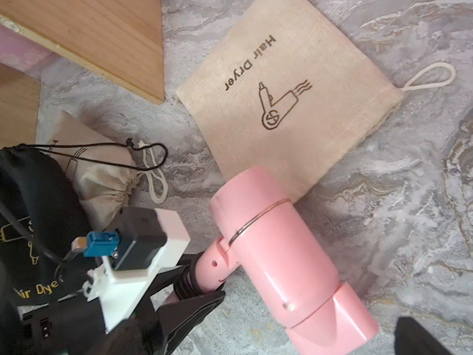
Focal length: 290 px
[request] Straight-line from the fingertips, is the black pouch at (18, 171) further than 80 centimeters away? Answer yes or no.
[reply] No
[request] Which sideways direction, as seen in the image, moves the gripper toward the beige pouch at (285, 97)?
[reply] Right
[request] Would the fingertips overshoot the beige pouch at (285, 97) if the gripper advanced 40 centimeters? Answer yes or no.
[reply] Yes
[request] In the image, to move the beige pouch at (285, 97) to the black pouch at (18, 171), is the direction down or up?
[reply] Down
